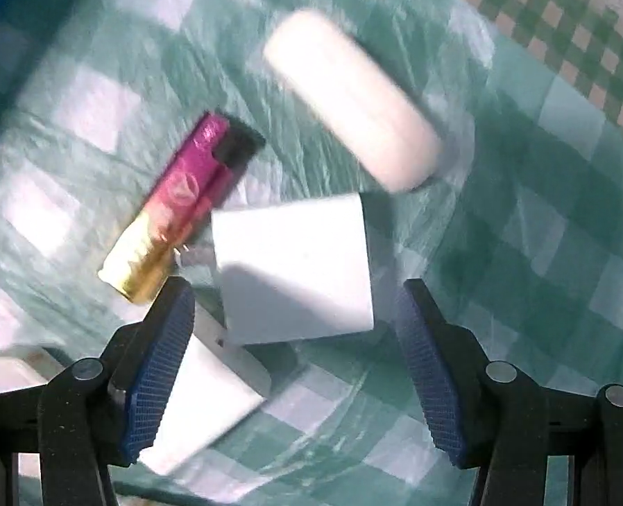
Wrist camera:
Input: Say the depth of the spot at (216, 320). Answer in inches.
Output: 6.8 inches
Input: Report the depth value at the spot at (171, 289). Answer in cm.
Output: 10.9 centimetres
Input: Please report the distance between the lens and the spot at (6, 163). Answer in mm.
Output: 158 millimetres
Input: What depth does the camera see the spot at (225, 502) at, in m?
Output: 0.183 metres
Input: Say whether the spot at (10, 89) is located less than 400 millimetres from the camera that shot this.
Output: yes
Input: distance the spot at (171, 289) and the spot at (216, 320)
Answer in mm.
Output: 66 millimetres
